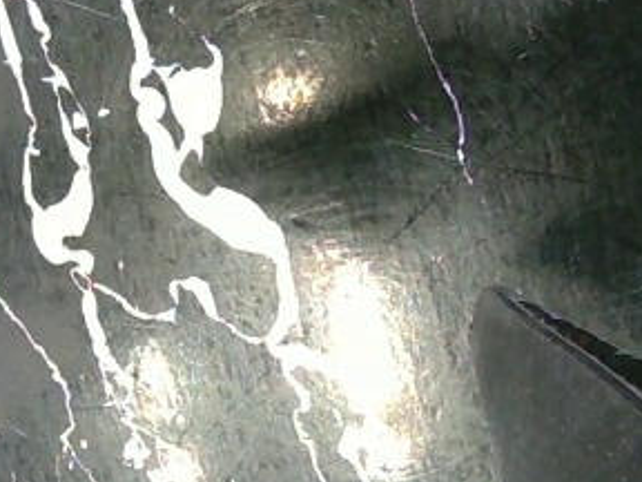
Query: Roughly how far is the surface at (623,246) from the surface at (411,210) in the actual scene?
Result: about 1.5 inches
Query: Could you estimate how far the surface at (623,246) is from the camera?
Result: about 6.3 inches
Query: Estimate the camera's range to the surface at (360,476).
Result: about 7.7 inches
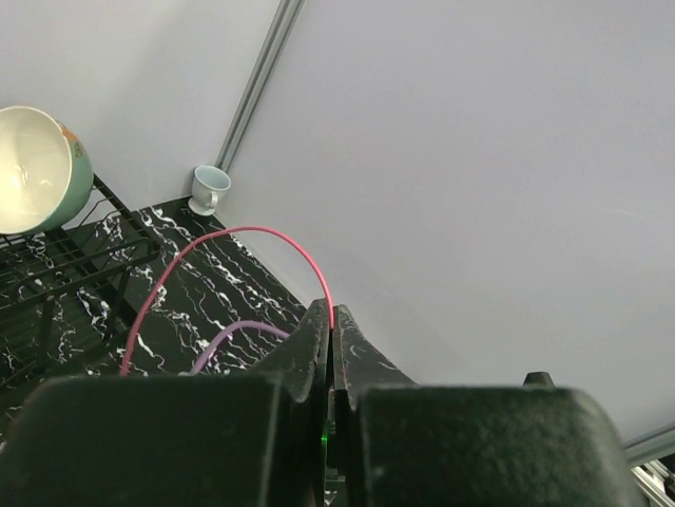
Query: Roughly how far is the surface at (145,219) from the surface at (243,184) in the actual scene?
Result: about 9.5 inches
Query: Could you estimate how far the surface at (421,220) is from the camera?
Result: about 31.8 inches
Query: Estimate the camera's range to the surface at (616,111).
Result: about 23.6 inches
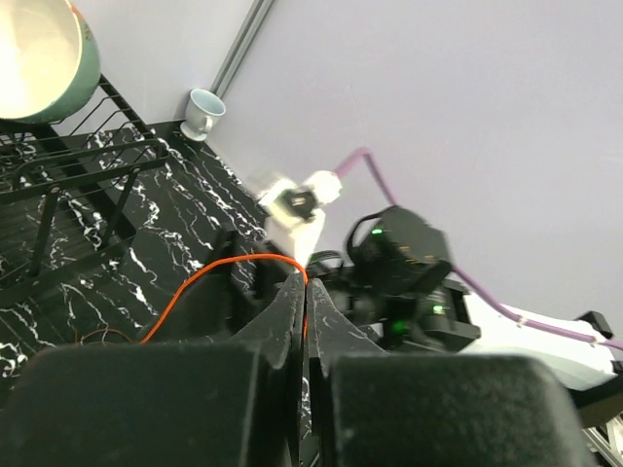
Query: Roughly how far is the surface at (428,340) from the surface at (89,445) in the actual scene?
Result: about 13.0 inches
Query: Could you estimate how far the surface at (428,340) is from the camera?
Result: about 12.9 inches
Query: Estimate the camera's range to the surface at (270,252).
Result: about 11.5 inches
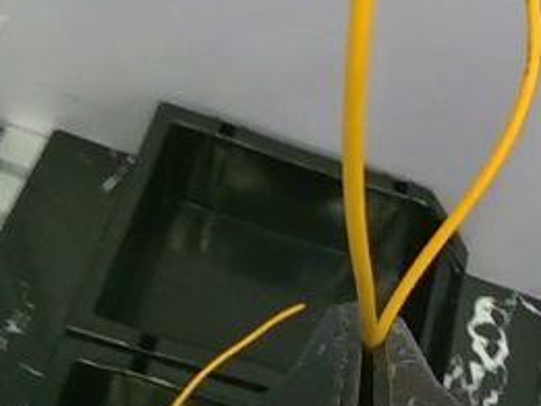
Query: Roughly how far is the surface at (287,396) from the surface at (496,303) in the actual scene?
Result: about 15.3 inches
Query: Could you estimate how far the surface at (42,286) is from the camera?
Result: about 17.0 inches
Query: Estimate the camera's range to the surface at (496,303).
Result: about 18.3 inches
